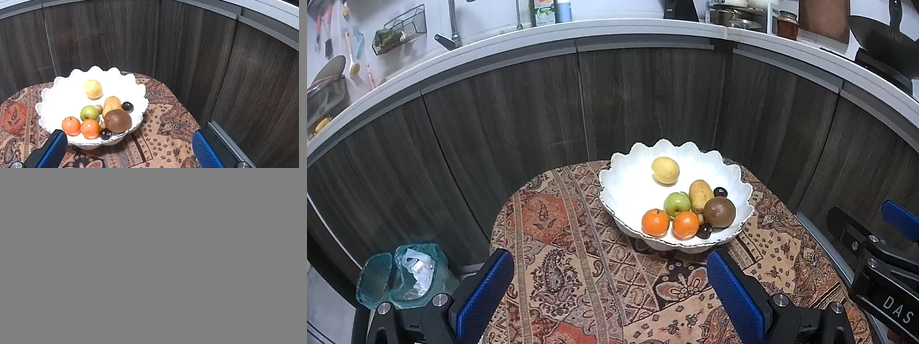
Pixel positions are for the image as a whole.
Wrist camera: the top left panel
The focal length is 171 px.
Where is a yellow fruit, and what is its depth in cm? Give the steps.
Position in the image: (93, 88)
Edges: (91, 79), (94, 99)
Apparent size = sqrt((94 - 91)^2 + (99 - 79)^2) = 20 px
Real size: about 5.9 cm
Distance = focal length * real size / apparent size = 171 * 5.9 / 20 = 50.4 cm
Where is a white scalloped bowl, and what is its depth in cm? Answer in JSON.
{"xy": [52, 105], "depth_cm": 42.8}
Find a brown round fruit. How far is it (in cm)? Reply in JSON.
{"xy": [118, 120], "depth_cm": 36.2}
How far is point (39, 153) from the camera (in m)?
0.079
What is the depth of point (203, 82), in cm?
49.5
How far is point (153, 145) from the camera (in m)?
0.368
